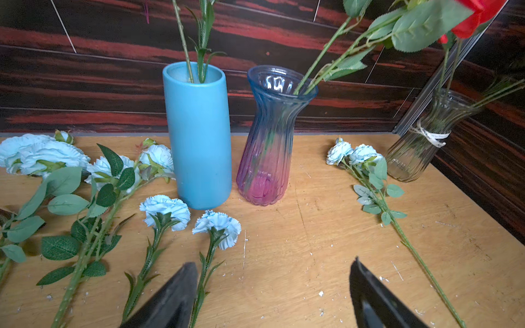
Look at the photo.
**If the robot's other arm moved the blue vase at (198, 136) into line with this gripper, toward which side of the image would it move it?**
right

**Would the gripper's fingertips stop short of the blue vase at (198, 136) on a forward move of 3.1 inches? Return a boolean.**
true

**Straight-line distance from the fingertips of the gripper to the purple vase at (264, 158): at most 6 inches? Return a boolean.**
false

